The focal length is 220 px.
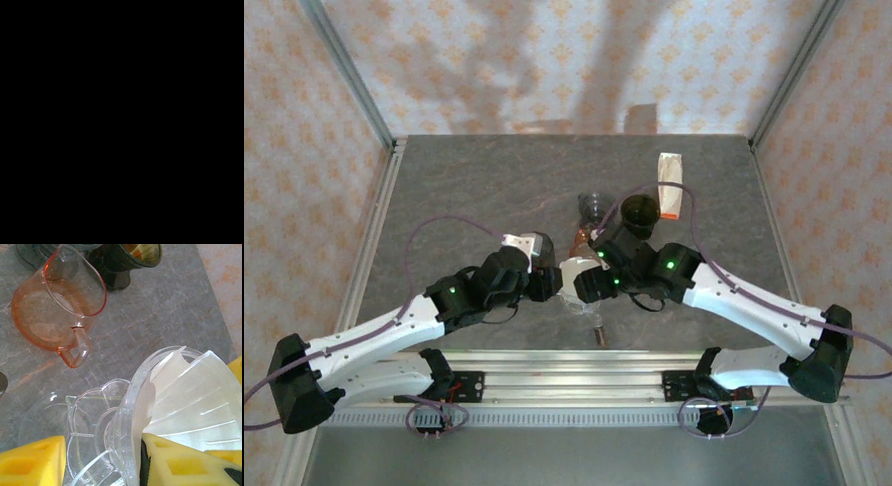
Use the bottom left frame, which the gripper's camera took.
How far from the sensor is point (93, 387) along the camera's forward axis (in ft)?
1.00

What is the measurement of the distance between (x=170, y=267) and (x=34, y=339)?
409 mm

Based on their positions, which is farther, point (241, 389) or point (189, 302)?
point (189, 302)

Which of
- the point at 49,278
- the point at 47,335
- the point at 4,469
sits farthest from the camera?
the point at 49,278

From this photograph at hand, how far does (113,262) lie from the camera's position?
0.34 meters

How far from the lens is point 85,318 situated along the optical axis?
223mm

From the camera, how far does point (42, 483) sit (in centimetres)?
6.0

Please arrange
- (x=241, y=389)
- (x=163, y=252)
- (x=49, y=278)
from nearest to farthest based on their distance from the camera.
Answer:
1. (x=241, y=389)
2. (x=49, y=278)
3. (x=163, y=252)

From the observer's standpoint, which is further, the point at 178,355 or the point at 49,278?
the point at 49,278

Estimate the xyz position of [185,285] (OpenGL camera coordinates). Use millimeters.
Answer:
(160, 198, -550)

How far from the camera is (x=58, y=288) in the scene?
0.30 meters

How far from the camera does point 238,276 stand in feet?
2.10

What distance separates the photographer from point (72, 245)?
24.0cm

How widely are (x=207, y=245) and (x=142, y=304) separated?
16.79 inches

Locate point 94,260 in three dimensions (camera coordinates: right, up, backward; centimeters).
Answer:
(-4.4, 17.6, -35.6)

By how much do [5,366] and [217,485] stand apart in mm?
239

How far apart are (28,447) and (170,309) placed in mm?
452

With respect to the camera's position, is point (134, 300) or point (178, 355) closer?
point (178, 355)

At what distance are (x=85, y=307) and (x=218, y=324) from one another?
0.43 meters

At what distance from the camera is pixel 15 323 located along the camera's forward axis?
253 millimetres

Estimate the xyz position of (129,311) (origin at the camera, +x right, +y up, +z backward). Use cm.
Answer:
(1.5, 9.6, -39.4)

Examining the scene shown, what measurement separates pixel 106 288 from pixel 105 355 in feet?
0.41

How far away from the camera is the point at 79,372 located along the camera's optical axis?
297 millimetres
